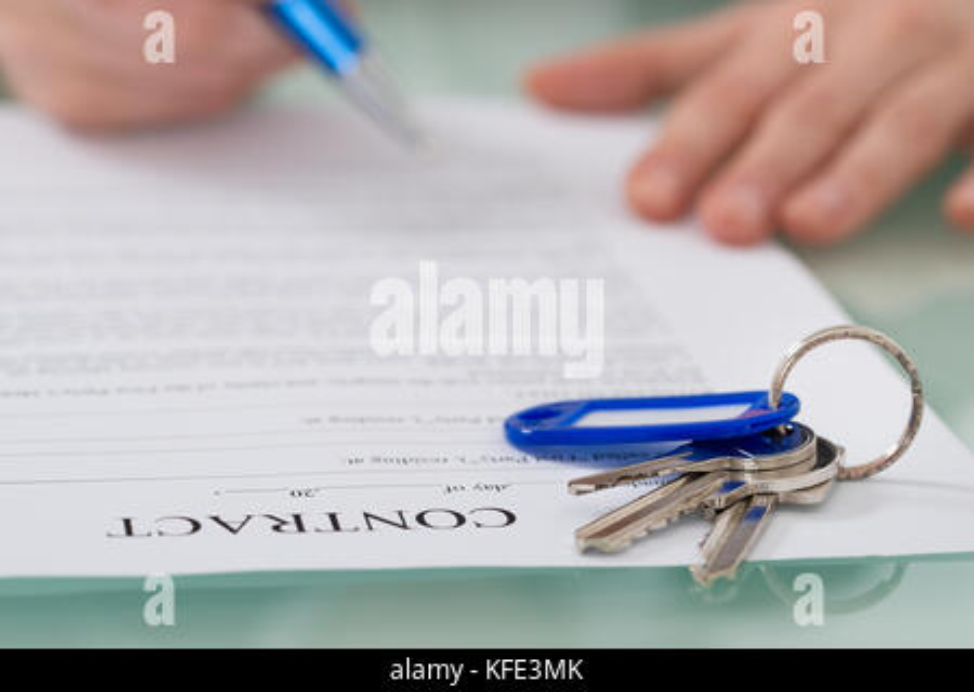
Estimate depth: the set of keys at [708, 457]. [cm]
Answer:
It's about 36.6 cm away.
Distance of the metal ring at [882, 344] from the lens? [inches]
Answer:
That's 14.4 in.
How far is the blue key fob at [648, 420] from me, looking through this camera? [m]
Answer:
Around 0.389 m.
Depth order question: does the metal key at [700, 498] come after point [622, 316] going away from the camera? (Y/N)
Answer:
N
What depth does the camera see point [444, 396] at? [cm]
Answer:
I'd estimate 40.8 cm.
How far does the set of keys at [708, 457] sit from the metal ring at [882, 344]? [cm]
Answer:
3.8 cm or so.
